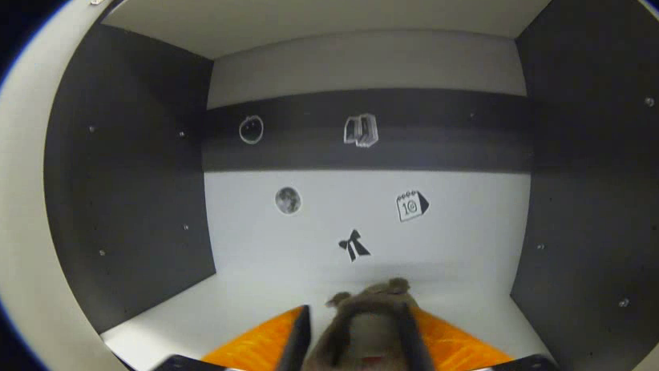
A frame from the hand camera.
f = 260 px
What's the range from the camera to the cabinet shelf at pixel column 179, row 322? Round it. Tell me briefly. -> 24 centimetres from the camera.
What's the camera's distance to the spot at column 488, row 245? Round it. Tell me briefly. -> About 28 centimetres.
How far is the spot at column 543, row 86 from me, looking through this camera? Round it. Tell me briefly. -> About 20 centimetres from the camera.
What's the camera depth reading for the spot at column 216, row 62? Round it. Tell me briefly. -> Maybe 37 centimetres.
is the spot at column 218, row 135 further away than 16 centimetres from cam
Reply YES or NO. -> YES
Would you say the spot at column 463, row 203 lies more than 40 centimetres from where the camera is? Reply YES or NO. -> NO
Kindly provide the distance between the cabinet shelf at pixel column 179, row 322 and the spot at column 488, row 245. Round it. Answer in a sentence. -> I get 41 centimetres.
